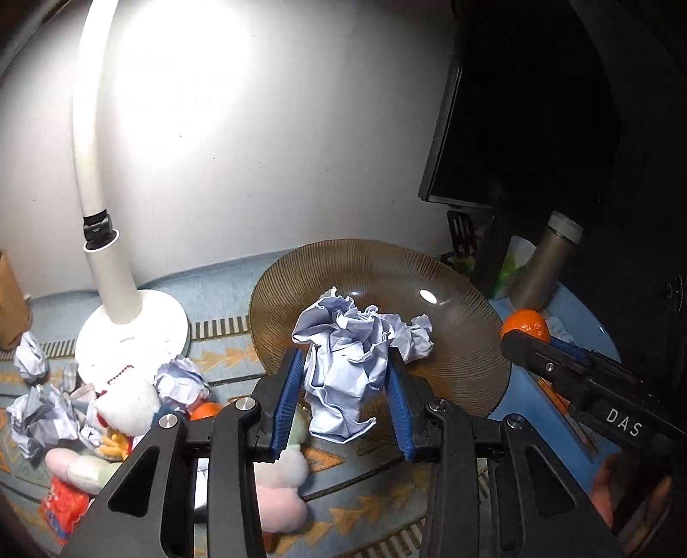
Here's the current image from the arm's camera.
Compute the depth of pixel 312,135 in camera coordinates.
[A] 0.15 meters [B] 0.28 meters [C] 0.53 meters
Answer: [B] 0.28 meters
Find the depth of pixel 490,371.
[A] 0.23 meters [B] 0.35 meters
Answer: [A] 0.23 meters
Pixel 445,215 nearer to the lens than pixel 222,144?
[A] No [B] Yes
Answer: [A] No
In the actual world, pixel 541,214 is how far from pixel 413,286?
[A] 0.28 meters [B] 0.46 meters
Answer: [A] 0.28 meters
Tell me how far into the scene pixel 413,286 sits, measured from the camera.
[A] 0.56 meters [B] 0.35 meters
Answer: [B] 0.35 meters
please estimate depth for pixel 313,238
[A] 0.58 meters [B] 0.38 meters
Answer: [B] 0.38 meters
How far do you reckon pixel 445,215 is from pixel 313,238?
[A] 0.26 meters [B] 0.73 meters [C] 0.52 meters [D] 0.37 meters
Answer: [A] 0.26 meters
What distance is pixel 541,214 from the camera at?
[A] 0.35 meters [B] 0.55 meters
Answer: [A] 0.35 meters
